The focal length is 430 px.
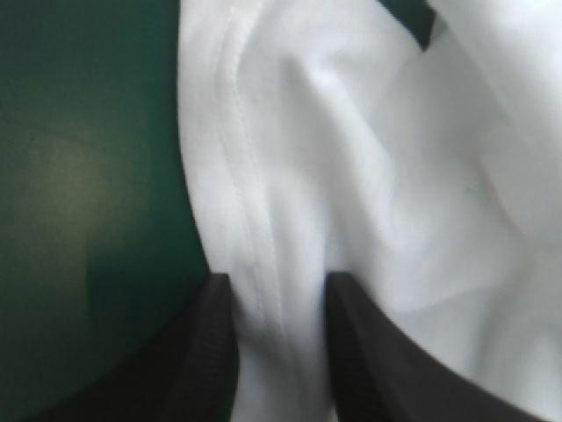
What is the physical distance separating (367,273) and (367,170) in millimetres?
29

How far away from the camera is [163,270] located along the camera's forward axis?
0.393 feet

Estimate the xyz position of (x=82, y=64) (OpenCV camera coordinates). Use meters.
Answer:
(-0.049, -0.031, 0.110)

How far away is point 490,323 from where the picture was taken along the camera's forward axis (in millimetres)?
130

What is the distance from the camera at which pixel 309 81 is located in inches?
4.46

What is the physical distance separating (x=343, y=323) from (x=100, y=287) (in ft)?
0.222

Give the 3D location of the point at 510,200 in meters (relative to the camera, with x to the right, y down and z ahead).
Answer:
(0.066, 0.003, 0.125)

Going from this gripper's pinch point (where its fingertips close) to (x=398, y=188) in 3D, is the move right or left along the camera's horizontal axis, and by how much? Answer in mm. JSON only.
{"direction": "right", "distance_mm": 33}

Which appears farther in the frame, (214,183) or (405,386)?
(214,183)

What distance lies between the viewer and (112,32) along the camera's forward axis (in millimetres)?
109

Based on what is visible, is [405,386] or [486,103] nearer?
[405,386]

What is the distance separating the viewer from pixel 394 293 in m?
0.123

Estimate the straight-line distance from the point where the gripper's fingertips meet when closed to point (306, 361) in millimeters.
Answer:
17

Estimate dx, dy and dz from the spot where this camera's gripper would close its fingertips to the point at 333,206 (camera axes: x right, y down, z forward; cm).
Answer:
(1.4, -2.7, 0.1)

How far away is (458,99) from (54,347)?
132 millimetres

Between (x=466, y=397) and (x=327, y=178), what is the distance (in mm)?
66

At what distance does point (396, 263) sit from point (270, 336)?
40 millimetres

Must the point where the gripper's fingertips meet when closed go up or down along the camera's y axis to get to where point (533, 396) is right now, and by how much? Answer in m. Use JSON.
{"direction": "down", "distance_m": 0.029}

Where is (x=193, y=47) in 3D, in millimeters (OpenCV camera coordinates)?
(-21, -36, 110)

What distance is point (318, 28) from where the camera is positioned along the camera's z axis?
4.43 inches

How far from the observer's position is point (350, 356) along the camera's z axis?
0.089 m

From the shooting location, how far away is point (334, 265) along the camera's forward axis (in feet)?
0.399

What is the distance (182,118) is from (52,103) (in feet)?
0.107

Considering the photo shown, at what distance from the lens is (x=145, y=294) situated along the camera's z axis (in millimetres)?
121
